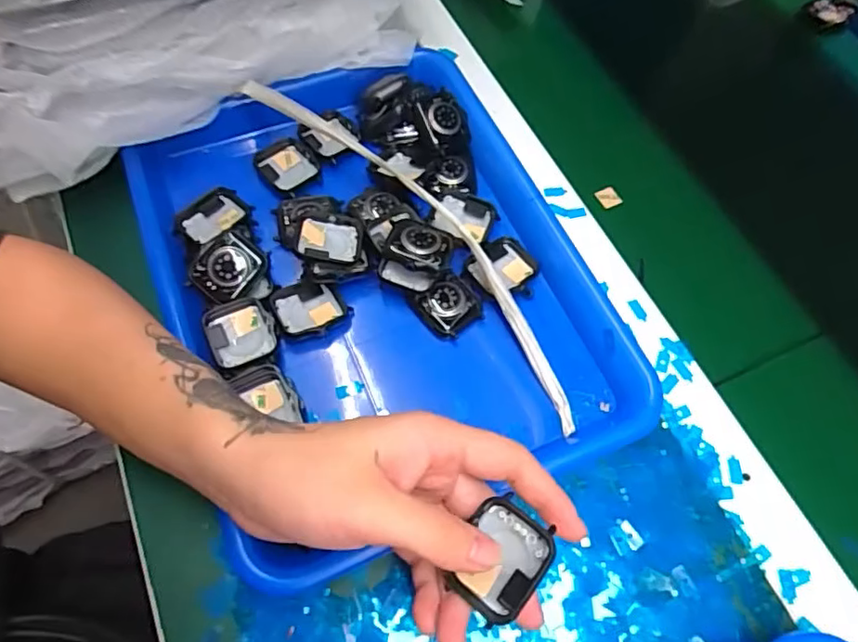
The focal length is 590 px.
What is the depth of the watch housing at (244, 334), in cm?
35.3
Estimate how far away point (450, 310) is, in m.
0.36
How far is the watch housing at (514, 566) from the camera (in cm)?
25.2
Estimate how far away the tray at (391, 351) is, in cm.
39.1
